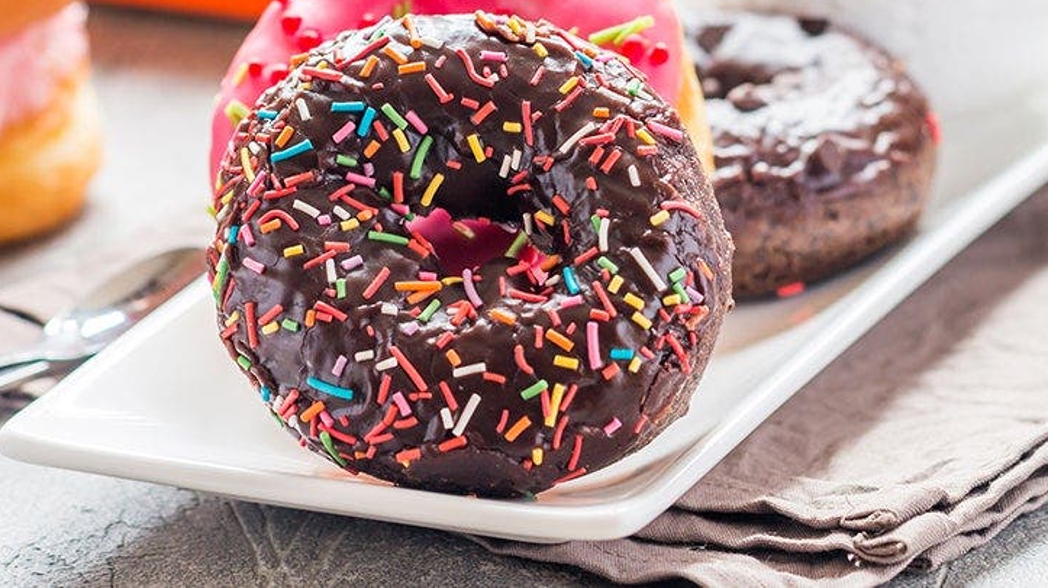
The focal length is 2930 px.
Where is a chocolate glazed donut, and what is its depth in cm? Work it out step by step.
Pixel: (466, 252)
Edges: (221, 186), (721, 320)
Span in the image = √((721 - 221)² + (320 - 186)²) = 518 px
Physical span ≈ 8.2 cm
Distance = focal length · physical span / span in the image = 2930 · 8.2 / 518 = 46.4 cm
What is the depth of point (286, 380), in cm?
46.6
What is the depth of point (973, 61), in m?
0.59
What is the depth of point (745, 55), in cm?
56.2
